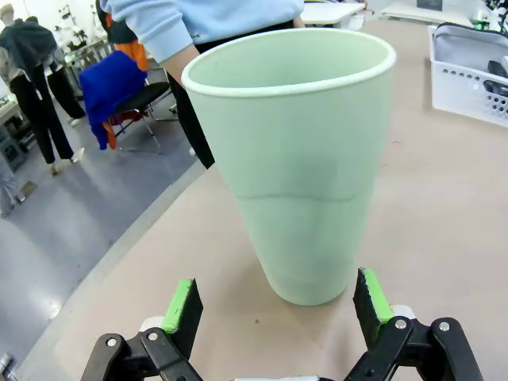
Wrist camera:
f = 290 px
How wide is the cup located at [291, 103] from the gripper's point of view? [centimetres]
It measures about 7.1 cm.
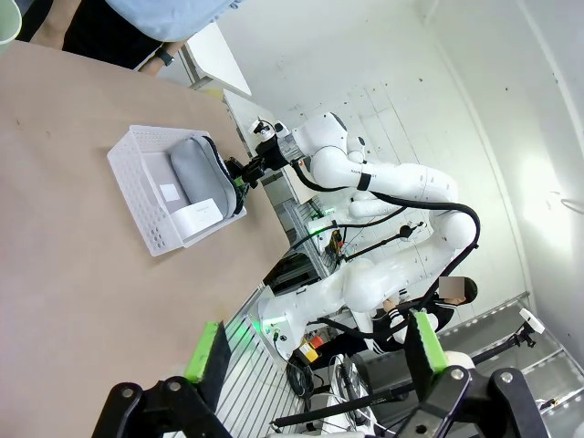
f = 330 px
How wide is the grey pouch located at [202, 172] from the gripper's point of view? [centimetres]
It measures about 10.1 cm.
